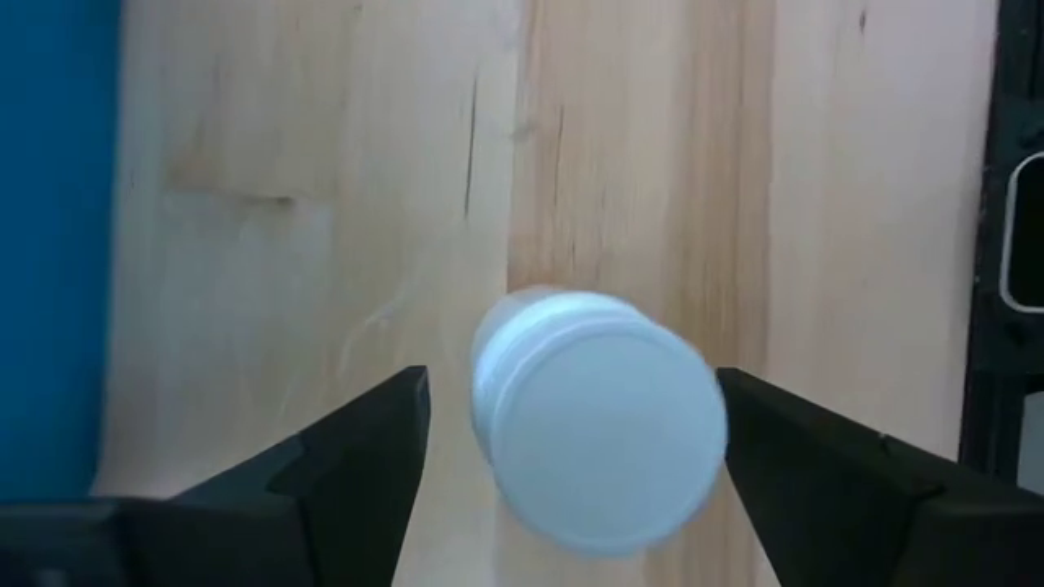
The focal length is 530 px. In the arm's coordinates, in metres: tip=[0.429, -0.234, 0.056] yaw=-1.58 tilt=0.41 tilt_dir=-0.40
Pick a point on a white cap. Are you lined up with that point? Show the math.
White cap: pixel (599, 406)
Going straight down, the gripper lands at: (575, 391)
Gap right in the image ≈ -0.005 m (measured in the arm's xy plane; from this camera angle, the point appears right of the landing spot)
Gap up in the image ≈ 0.002 m
Image right, in the arm's axes = (cos(yaw), sin(yaw)) = (cos(-1.58), sin(-1.58)) = (-0.009, -1.000)
Image up, in the arm's axes = (-sin(yaw), cos(yaw)) = (1.000, -0.009)
Move = gap right × image right + gap up × image up = -0.005 × (-0.009, -1.000) + 0.002 × (1.000, -0.009) = (0.002, 0.005) m
Target = tip + move = (0.429, -0.234) + (0.002, 0.005) = (0.431, -0.229) m
Distance to move = √(0.002² + 0.005²) = 0.005 m
Lined up (within 0.02 m)? 0.005 < 0.02, so yes
